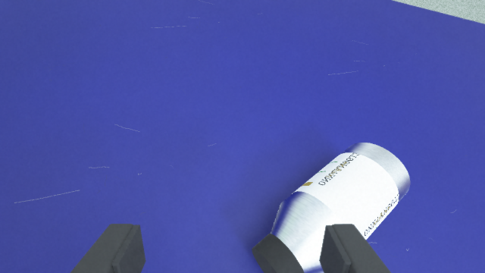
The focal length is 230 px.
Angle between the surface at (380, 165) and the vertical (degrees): 85
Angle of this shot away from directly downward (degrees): 32
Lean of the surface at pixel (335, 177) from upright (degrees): 52
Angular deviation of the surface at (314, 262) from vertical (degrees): 45
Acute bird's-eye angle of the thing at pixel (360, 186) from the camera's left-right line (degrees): 38
